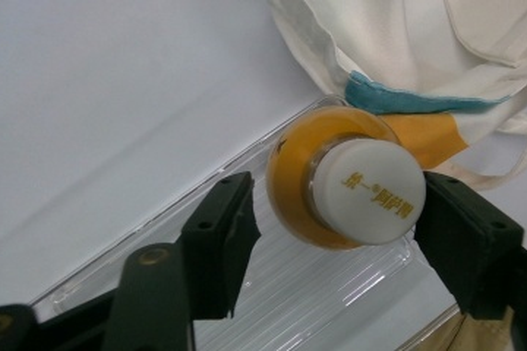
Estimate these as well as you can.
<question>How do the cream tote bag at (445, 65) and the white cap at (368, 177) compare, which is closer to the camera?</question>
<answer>The white cap, it seems.</answer>
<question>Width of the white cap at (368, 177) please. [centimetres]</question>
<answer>That'd be about 2.7 cm.</answer>
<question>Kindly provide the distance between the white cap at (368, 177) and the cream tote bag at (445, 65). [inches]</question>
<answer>Looks like 9.2 in.</answer>
